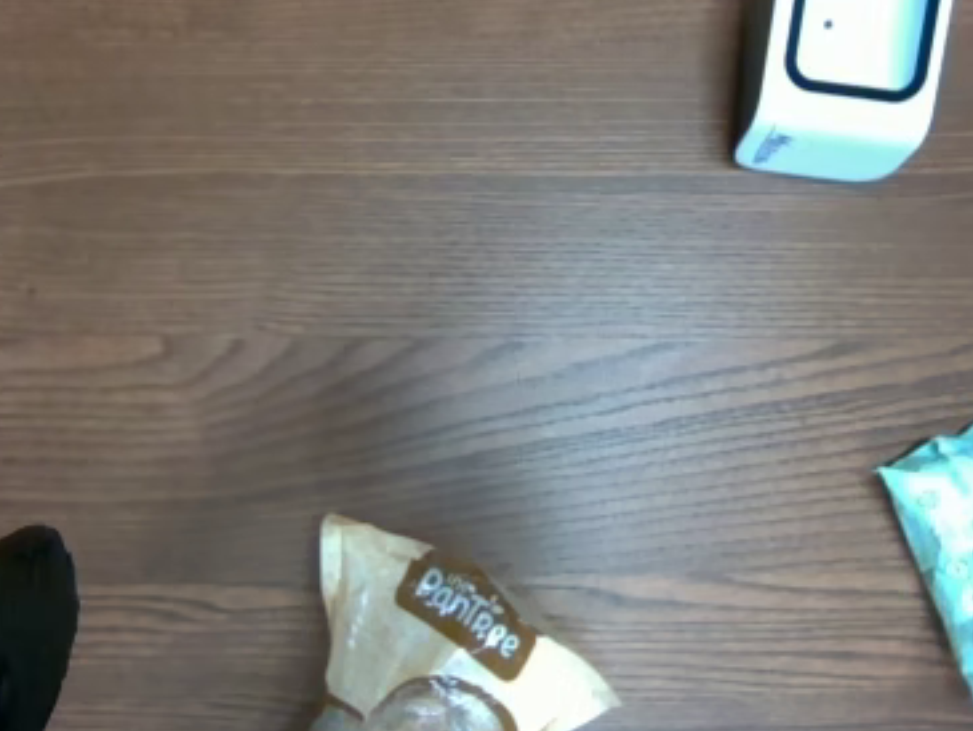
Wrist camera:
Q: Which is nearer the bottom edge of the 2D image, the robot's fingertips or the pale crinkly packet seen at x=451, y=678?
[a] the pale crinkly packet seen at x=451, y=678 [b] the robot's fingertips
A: [a] the pale crinkly packet seen at x=451, y=678
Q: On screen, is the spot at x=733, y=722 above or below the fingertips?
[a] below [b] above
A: [a] below
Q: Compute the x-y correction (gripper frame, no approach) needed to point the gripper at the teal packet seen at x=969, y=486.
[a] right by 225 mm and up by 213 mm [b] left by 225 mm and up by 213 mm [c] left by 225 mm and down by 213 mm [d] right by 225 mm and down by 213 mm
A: [d] right by 225 mm and down by 213 mm
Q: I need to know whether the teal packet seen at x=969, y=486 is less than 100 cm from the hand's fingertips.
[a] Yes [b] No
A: [a] Yes
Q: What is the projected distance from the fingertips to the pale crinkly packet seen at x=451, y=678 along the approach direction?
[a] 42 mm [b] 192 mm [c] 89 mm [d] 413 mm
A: [b] 192 mm
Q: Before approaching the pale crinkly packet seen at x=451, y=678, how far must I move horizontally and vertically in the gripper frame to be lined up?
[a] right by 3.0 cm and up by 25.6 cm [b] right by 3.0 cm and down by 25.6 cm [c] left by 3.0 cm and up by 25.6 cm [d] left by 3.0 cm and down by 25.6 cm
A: [d] left by 3.0 cm and down by 25.6 cm
